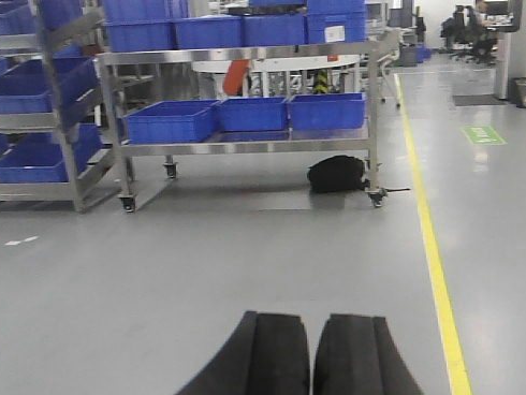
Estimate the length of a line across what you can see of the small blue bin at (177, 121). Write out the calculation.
True size: about 49.9 cm
Edge pixels: (127, 123), (215, 120)
Size in the image = sqrt((215 - 127)^2 + (123 - 120)^2) = 88 px
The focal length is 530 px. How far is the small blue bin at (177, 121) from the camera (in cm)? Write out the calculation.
Depth = focal length * true size / size in the image = 530 * 49.9 / 88 = 300.5 cm
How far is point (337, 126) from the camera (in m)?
3.14
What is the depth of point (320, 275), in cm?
217.3
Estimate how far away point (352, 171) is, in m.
3.16
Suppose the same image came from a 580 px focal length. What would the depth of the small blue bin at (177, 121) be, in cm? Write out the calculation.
Depth = focal length * true size / size in the image = 580 * 49.9 / 88 = 328.9 cm
